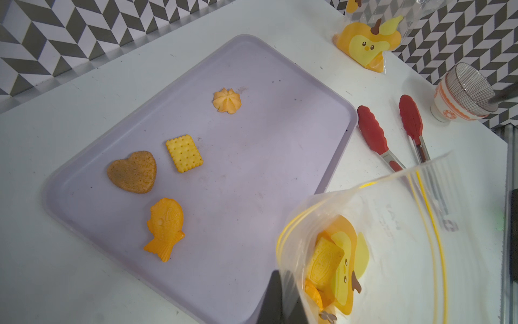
1. teleop here, will the yellow square cracker at (184, 153) fit between the pads at 2 cm open? Answer yes or no.
no
2. Estimate how far from the lens the yellow square cracker at (184, 153) is.
Somewhere near 25.8 cm.
3. Between the pale swirl cookie at (227, 100) and the orange fish cookie at (164, 228), which is further from where the shot was taken?
I think the pale swirl cookie.
